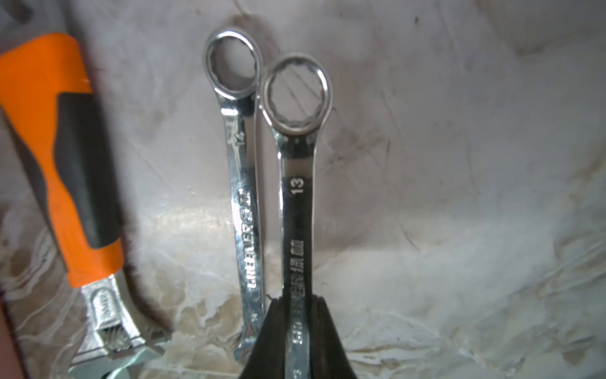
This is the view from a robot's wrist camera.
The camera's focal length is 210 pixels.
less depth (point (195,329) vs the orange-handled adjustable wrench at pixel (55,157)): the orange-handled adjustable wrench at pixel (55,157)
point (70,340) camera depth: 135 millimetres
larger camera distance point (476,94) or point (113,367): point (113,367)
